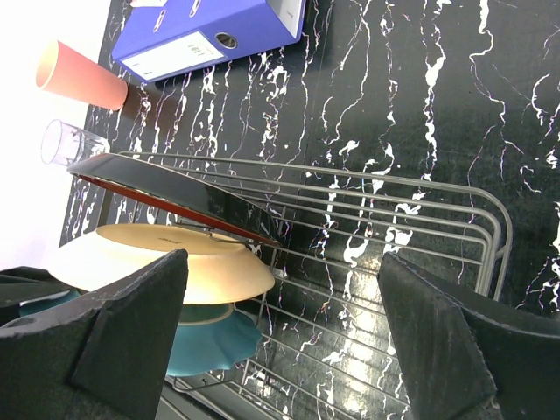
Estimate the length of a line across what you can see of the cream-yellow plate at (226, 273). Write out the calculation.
Actual size ≈ 17.8 cm
Edges: (57, 249), (271, 276)
Size in the image = √((271 - 57)² + (276 - 249)²) = 216 px
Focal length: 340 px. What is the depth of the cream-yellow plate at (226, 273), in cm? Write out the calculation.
Depth = focal length × actual size / size in the image = 340 × 17.8 / 216 = 28.0 cm
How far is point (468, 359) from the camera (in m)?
0.076
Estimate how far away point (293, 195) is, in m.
0.383
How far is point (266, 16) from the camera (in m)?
0.371
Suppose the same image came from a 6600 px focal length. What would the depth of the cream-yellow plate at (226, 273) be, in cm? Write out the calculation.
Depth = focal length × actual size / size in the image = 6600 × 17.8 / 216 = 543.9 cm
